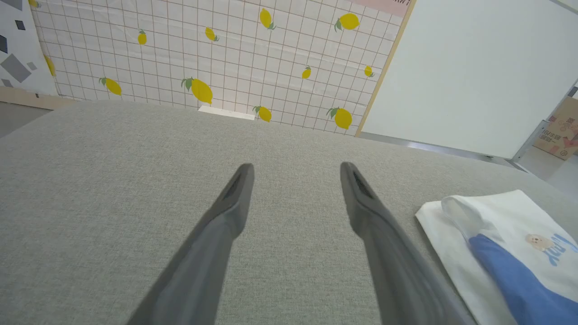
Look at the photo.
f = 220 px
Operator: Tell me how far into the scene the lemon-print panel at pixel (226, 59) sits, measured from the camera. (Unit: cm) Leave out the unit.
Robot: 80.8
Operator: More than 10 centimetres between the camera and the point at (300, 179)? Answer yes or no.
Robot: yes
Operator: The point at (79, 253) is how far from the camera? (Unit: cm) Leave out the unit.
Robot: 16.4
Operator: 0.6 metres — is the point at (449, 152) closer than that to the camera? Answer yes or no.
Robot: no
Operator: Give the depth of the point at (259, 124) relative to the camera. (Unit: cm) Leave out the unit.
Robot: 41.5
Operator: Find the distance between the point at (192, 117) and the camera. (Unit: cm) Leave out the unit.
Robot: 38.7
